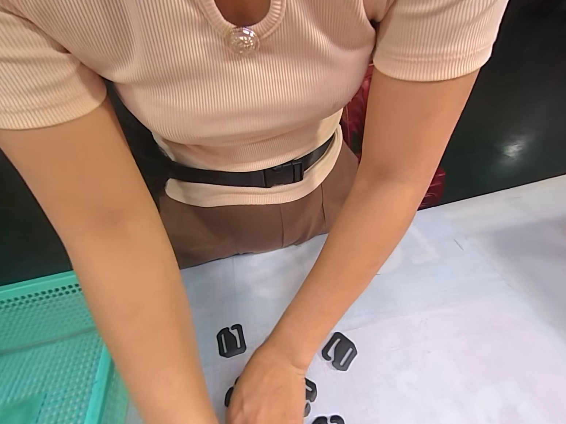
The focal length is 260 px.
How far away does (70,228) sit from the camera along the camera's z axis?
0.197m

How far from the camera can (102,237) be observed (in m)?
0.207

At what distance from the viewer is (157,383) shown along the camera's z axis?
18.7 centimetres

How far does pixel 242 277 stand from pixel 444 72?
1.170 ft

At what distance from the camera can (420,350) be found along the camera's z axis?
322 mm

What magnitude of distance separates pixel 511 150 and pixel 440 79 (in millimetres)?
2640

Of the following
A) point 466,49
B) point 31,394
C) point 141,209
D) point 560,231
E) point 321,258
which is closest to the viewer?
point 466,49

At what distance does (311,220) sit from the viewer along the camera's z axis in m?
0.377

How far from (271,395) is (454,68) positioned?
301 mm

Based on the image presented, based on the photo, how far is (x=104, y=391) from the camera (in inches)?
8.99

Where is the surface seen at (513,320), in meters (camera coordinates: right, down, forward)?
(0.305, 0.144, 0.342)

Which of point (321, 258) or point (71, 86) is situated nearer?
point (71, 86)

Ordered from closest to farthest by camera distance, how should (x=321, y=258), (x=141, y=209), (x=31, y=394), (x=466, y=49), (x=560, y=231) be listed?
(x=466, y=49), (x=141, y=209), (x=321, y=258), (x=31, y=394), (x=560, y=231)

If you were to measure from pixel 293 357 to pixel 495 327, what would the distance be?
27.8 centimetres

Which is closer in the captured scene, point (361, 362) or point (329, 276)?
point (329, 276)

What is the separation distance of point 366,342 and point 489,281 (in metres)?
0.215

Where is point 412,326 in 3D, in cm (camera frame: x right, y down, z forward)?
(17.2, 15.3, 34.4)

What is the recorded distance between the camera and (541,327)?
33.5 cm

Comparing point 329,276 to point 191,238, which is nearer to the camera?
point 329,276

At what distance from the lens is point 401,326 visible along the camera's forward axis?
0.348 meters

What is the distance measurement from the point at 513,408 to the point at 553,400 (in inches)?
1.74

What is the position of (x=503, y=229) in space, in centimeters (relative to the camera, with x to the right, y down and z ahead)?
(39.7, 3.1, 46.6)

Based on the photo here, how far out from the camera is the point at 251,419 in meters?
0.229
